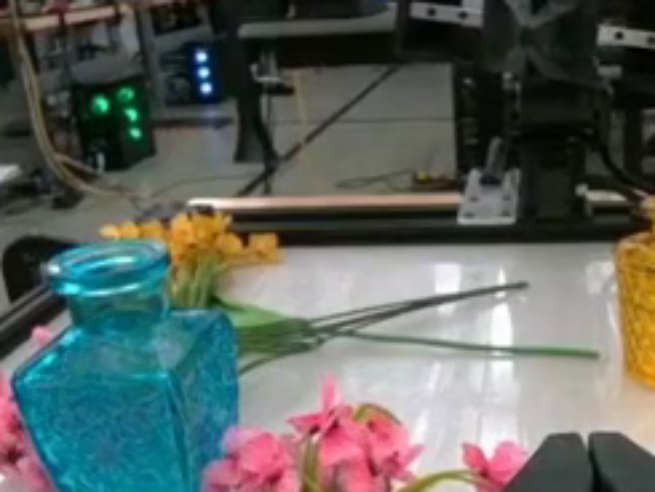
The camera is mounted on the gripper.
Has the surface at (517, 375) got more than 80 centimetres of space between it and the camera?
No.

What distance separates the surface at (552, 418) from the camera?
Roughly 44.5 centimetres.

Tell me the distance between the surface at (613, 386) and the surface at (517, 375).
Roughly 5.7 centimetres.

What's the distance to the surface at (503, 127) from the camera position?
Roughly 71.5 centimetres.

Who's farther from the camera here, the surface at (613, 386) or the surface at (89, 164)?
The surface at (89, 164).

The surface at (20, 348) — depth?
Roughly 62.4 centimetres.

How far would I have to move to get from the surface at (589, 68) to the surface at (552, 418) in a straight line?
Roughly 22.9 centimetres.

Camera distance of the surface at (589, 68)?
Roughly 53.8 centimetres.

